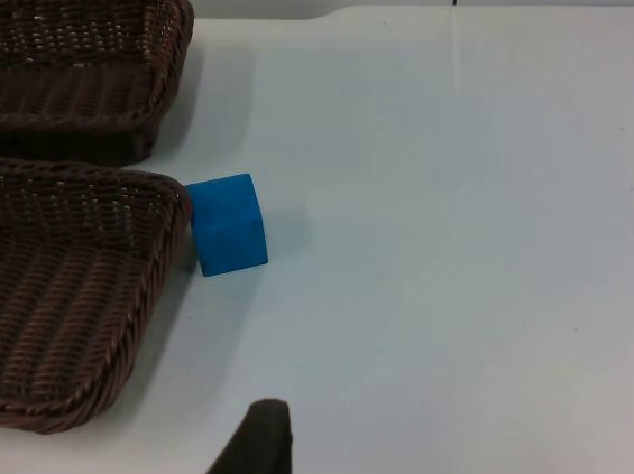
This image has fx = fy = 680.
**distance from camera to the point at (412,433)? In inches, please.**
Around 16.2 inches

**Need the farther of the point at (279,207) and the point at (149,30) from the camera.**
The point at (149,30)

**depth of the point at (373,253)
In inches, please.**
Around 20.1 inches

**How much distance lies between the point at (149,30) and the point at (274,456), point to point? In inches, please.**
Around 24.0 inches

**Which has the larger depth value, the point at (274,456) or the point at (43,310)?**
The point at (43,310)

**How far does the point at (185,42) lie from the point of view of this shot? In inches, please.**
Around 23.3 inches

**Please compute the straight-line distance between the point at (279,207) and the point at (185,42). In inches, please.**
Around 6.7 inches

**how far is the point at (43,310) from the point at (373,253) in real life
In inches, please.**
Around 9.2 inches

